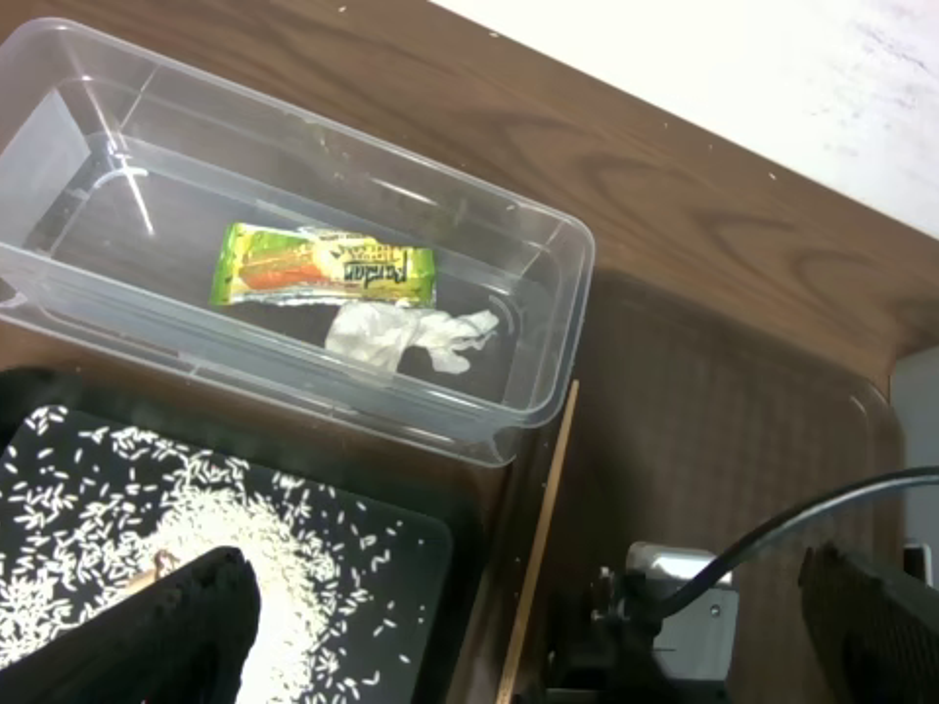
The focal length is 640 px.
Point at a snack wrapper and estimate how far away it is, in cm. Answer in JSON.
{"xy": [313, 264], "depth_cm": 40.9}
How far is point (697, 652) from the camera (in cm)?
26.3
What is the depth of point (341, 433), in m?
0.391
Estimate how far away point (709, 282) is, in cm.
52.3
